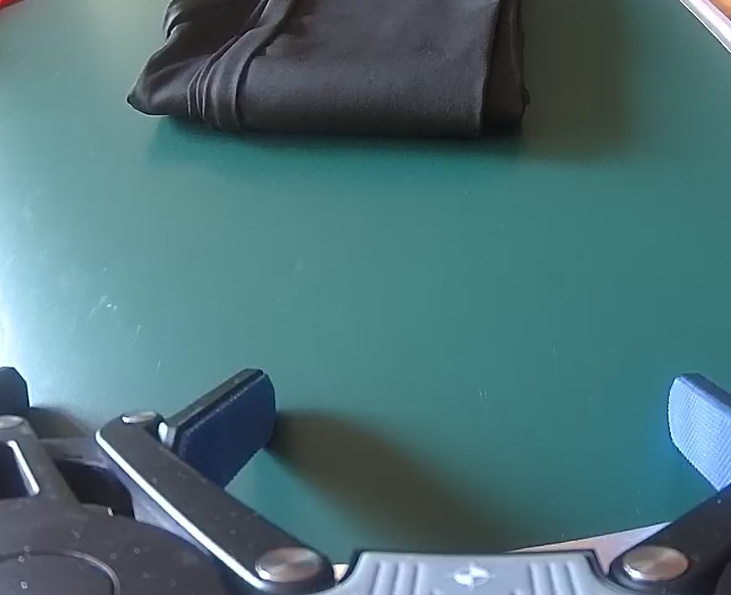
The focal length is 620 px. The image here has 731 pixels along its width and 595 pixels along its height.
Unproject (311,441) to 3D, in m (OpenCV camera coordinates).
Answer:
(-0.014, 0.036, 0.154)

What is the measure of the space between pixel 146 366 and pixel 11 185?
0.468ft

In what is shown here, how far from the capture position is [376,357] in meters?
0.169

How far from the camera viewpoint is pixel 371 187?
217 millimetres

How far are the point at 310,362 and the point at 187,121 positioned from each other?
0.478 feet

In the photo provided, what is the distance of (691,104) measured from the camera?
236 mm

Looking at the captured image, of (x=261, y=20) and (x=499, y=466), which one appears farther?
(x=261, y=20)

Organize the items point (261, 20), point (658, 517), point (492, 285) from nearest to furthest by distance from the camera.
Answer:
point (658, 517)
point (492, 285)
point (261, 20)

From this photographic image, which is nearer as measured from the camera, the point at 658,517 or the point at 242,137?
the point at 658,517

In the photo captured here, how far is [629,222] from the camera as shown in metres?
0.192

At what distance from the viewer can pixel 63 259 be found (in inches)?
8.30

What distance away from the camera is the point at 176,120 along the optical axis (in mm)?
262

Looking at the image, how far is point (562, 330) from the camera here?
16.8 cm

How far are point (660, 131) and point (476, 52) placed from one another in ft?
0.270

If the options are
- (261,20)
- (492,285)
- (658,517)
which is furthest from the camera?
(261,20)

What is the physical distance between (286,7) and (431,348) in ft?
0.622

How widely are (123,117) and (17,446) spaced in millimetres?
223

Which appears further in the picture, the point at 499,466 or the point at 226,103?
the point at 226,103

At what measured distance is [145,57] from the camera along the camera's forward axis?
312 mm

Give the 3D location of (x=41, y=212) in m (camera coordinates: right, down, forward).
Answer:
(-0.136, -0.033, 0.231)

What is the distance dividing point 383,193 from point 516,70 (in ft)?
0.249

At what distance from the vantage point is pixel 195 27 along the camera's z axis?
0.867ft

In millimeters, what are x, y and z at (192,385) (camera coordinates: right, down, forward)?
(-49, 25, 169)
